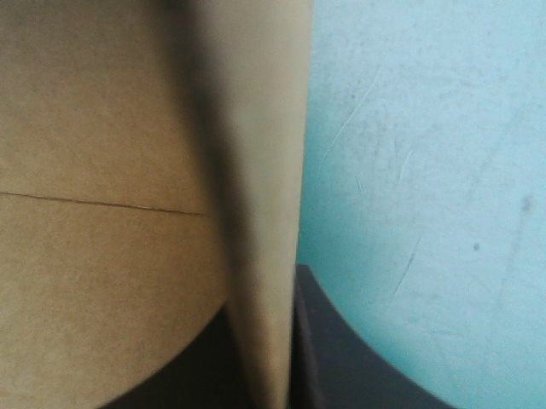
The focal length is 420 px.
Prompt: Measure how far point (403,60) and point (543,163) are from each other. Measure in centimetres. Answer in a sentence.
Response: That's roughly 9.8 cm.

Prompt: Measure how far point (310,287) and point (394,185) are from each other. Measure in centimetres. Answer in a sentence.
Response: That's roughly 16.5 cm.

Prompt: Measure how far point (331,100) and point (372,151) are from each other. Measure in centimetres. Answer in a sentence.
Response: That's roughly 4.0 cm.

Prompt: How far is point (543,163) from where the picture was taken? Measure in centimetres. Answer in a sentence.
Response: The depth is 24.3 cm.

